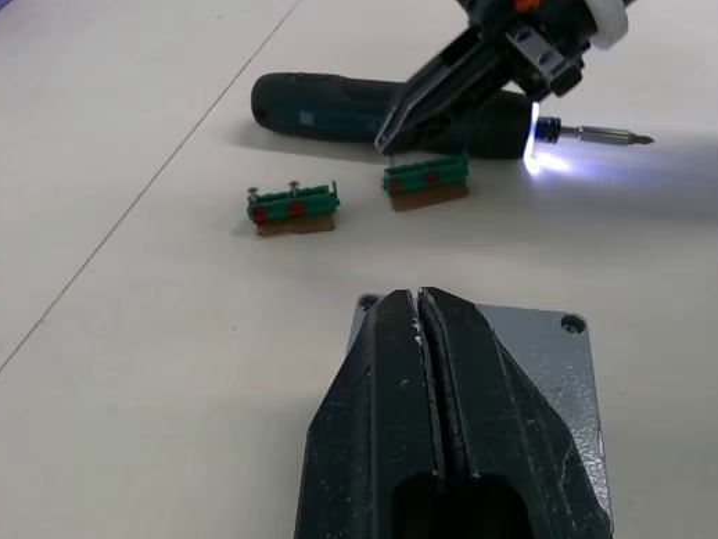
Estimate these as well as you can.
* **3D distance between the flat lid @ 548,374 and the dark electric screwdriver @ 333,100:** 23 centimetres
* **camera-to-dark electric screwdriver @ 333,100 distance:** 33 centimetres
* **depth of pixel 119,222:** 32 centimetres
* **pixel 230,252 → pixel 119,222 length:** 8 centimetres
* **3D distance between pixel 466,194 and pixel 481,43:** 8 centimetres
* **the flat lid @ 548,374 camera distance:** 16 centimetres
